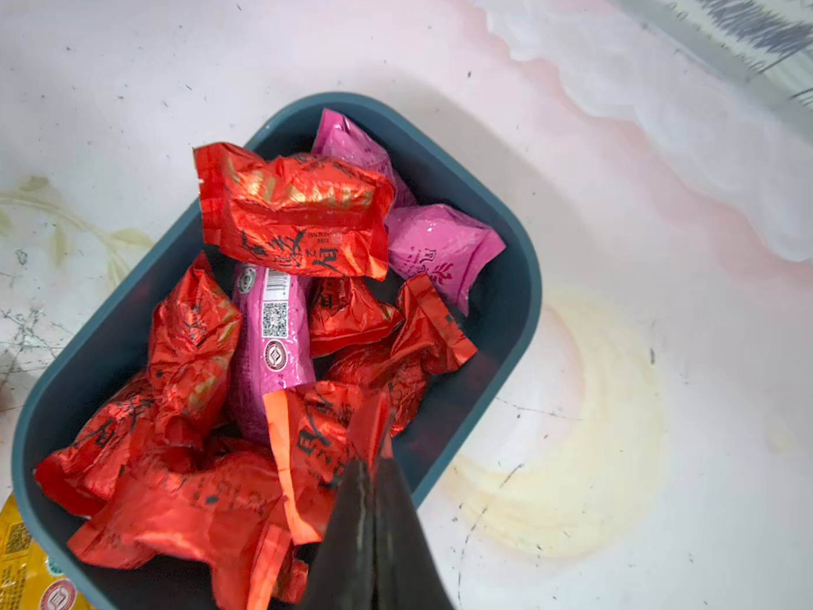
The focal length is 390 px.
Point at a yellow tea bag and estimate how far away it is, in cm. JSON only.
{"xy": [31, 587], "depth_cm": 19.2}
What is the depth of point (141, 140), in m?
0.26
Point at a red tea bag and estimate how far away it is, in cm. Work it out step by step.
Position in the image: (293, 214)
Edges: (200, 201), (384, 225)
Size in the image = sqrt((384 - 200)^2 + (225 - 201)^2) = 186 px
True size ≈ 8.9 cm
Depth = focal length * true size / size in the image = 390 * 8.9 / 186 = 18.7 cm
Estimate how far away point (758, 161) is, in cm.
28.7
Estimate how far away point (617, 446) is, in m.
0.25
